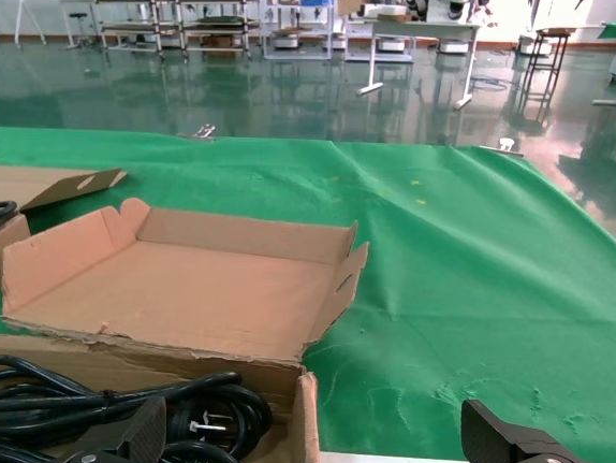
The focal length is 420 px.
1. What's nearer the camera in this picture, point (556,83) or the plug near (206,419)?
Closer: the plug near (206,419)
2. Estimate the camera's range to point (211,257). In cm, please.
Looks like 42.5 centimetres.
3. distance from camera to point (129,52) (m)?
It's 4.736 metres away.
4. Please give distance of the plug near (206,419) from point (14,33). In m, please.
About 6.346 metres.
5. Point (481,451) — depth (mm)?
Around 127 millimetres.
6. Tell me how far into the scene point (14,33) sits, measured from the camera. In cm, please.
The camera is 494.9 centimetres from point (14,33).
